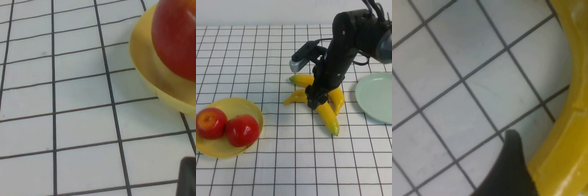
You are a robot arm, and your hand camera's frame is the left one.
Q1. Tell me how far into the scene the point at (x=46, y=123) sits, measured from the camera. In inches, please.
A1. 12.3 inches

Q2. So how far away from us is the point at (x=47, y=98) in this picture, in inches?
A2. 13.2 inches

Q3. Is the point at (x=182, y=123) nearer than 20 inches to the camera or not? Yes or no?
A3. Yes

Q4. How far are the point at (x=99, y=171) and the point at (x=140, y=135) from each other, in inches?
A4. 1.7 inches

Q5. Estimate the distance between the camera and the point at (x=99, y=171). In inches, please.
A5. 10.7 inches

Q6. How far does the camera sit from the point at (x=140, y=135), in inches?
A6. 11.5 inches

